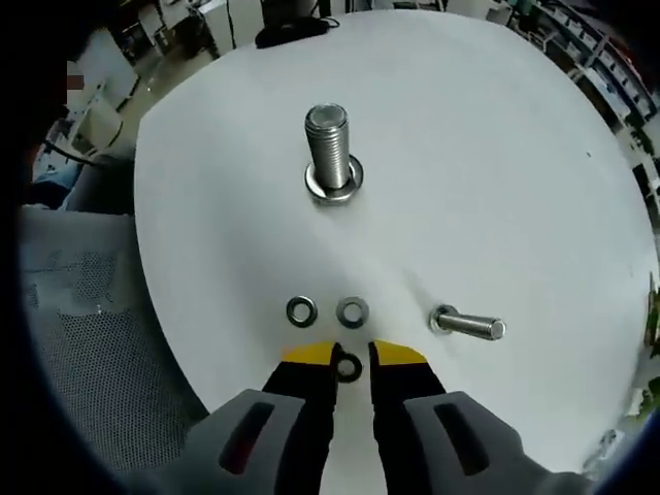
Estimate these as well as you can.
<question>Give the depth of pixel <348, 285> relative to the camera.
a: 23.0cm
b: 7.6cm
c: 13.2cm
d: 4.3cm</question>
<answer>c: 13.2cm</answer>
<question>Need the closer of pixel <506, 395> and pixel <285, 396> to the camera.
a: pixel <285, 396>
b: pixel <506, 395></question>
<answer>a: pixel <285, 396></answer>
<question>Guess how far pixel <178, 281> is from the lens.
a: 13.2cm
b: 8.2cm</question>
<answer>a: 13.2cm</answer>
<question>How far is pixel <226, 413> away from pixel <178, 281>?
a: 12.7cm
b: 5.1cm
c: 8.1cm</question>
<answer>a: 12.7cm</answer>
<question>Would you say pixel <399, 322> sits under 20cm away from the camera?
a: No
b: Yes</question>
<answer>b: Yes</answer>
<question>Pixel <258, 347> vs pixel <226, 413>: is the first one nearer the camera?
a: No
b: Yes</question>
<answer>a: No</answer>
